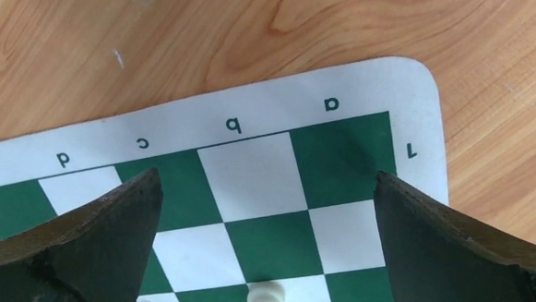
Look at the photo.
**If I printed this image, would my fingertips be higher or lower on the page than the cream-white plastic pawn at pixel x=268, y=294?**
higher

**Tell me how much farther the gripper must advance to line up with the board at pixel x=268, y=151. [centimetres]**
1.2 centimetres

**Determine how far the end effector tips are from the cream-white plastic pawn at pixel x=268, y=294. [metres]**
0.068 metres

